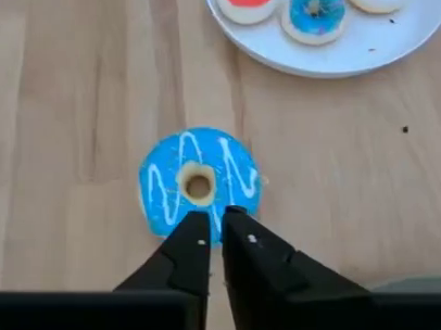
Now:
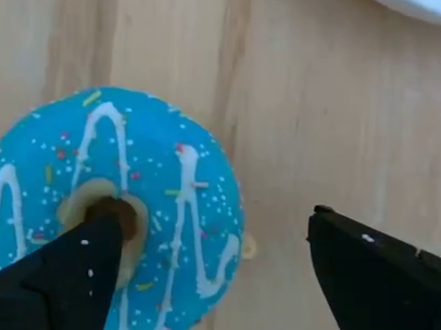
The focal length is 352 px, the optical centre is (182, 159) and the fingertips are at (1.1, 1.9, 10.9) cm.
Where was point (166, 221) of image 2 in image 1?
[222, 169]
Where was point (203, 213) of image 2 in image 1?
[236, 160]
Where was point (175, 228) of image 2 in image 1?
[226, 170]
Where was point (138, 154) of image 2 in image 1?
[203, 146]
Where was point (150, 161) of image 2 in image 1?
[209, 148]
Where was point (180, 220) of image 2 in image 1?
[227, 166]
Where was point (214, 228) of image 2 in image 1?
[242, 165]
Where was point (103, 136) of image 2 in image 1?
[187, 143]
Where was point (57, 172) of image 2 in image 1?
[172, 160]
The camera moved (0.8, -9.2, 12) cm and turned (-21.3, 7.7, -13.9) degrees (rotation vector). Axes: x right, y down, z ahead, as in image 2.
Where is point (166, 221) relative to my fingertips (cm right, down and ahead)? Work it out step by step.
Match in image 1: (222, 169)
Lens distortion: small
With the camera's turn undone = (222, 169) rotated by (21.3, -7.7, 13.9) degrees = (188, 39)
Shift in y = 39 - 221 = -182 px
Pixels from centre = 39 - 159 = -120 px
Depth = (focal length * move down - pixels from centre * move ahead) / shift = (352 * (-9.2) - (-120) * 12) / (-182) = (-3238.4 - (-1440)) / (-182) = -1798.4 / (-182) = 9.9 cm
Right of the camera = (x - centre x) * depth / focal length = (166 - 182) * 9.9 / 352 = -0.5 cm
Down from the camera = (y - centre y) * depth / focal length = (221 - 159) * 9.9 / 352 = 1.7 cm
From the fingertips = (right, down, depth) - fingertips = (-0.5, 1.7, 9.9) - (1.1, 1.9, 10.9) = (-1.6, -0.2, -1.0) cm
Between the fingers? yes
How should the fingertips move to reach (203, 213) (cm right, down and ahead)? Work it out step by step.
Match in image 1: (236, 160)
Lens distortion: small
With the camera's turn undone = (236, 160) rotated by (21.3, -7.7, 13.9) degrees = (205, 33)
Shift in y = 33 - 213 = -180 px
Pixels from centre = 33 - 159 = -126 px
Depth = (focal length * move down - pixels from centre * move ahead) / shift = (352 * (-9.2) - (-126) * 12) / (-180) = (-3238.4 - (-1512)) / (-180) = -1726.4 / (-180) = 9.6 cm
Right of the camera = (x - centre x) * depth / focal length = (203 - 182) * 9.6 / 352 = 0.6 cm
Down from the camera = (y - centre y) * depth / focal length = (213 - 159) * 9.6 / 352 = 1.5 cm
From the fingertips = (right, down, depth) - fingertips = (0.6, 1.5, 9.6) - (1.1, 1.9, 10.9) = (-0.5, -0.4, -1.3) cm
Between the fingers? yes
